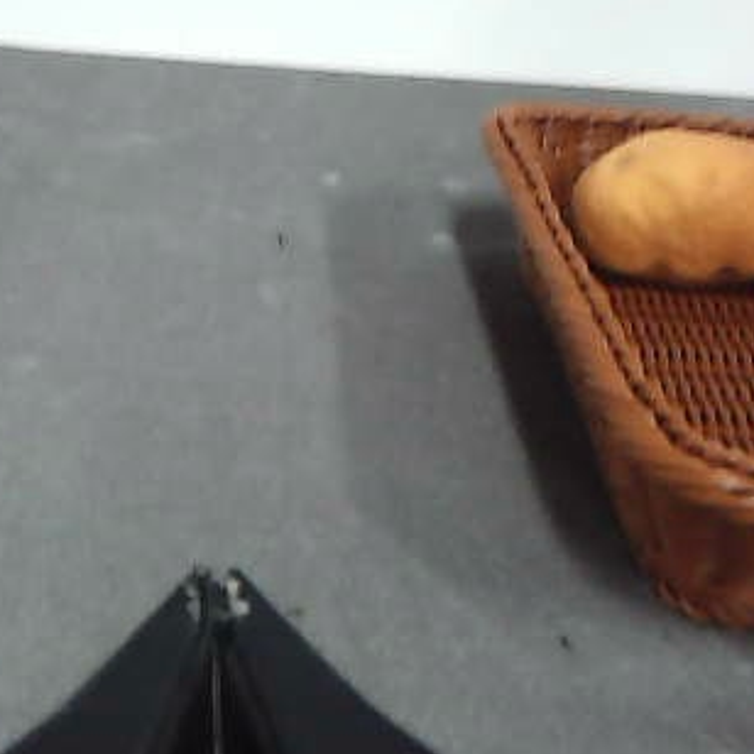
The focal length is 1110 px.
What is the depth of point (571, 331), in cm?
33.0
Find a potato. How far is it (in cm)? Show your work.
Location: (679, 204)
Edges: (695, 130), (695, 282)
Size in pixels = 282 - 130 = 152 px
Physical size ≈ 6.0 cm
Distance from the camera = focal length * physical size / size in pixels = 1110 * 6.0 / 152 = 43.8 cm
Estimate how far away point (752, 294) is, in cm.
45.6
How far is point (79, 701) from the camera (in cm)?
9.7
